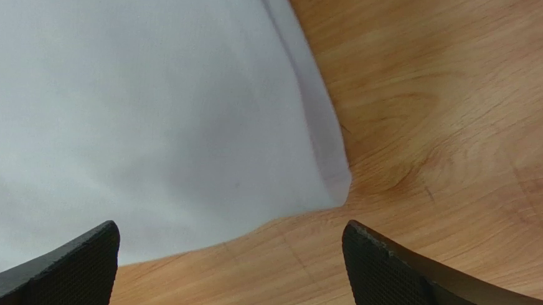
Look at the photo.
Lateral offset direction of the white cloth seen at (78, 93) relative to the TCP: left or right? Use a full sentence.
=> From the hand's current position, the white cloth is to the left.
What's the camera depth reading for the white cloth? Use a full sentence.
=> The distance between the camera and the white cloth comes out to 0.180 metres.
